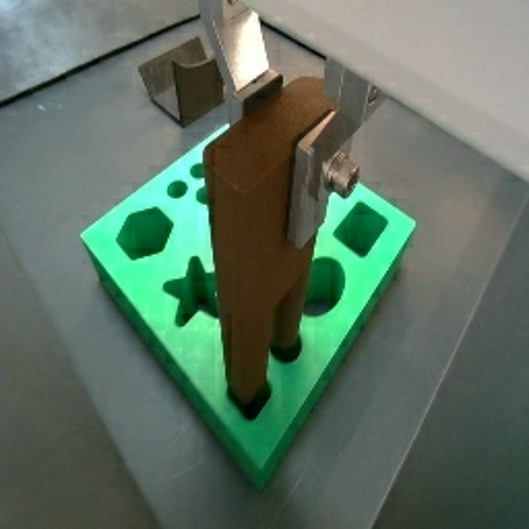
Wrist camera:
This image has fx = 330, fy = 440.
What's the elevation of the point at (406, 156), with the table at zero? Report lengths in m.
0.000 m
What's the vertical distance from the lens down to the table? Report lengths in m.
0.269 m
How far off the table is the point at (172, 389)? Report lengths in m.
0.000 m
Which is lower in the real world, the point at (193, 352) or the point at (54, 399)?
the point at (54, 399)
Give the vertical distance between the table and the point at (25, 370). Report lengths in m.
0.036 m
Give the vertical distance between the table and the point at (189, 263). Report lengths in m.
0.048 m
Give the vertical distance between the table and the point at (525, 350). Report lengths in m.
0.080 m
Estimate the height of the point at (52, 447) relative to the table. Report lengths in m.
0.041 m
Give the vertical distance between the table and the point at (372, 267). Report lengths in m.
0.049 m
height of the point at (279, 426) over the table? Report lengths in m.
0.049 m
